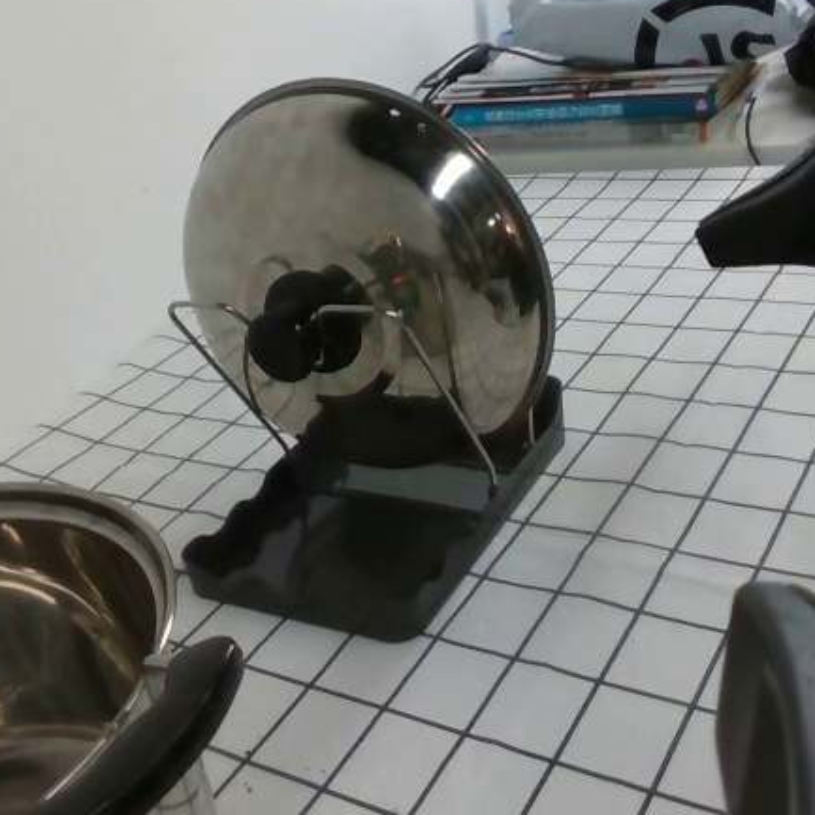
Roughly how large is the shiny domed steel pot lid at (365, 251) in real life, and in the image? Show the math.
True span ≈ 17.9 cm
Endpoints: (347, 82), (386, 439)
Span in the image = √((386 − 347)² + (439 − 82)²) = 359 px
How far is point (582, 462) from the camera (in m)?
0.63
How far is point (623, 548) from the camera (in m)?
0.56
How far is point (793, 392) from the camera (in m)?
0.67
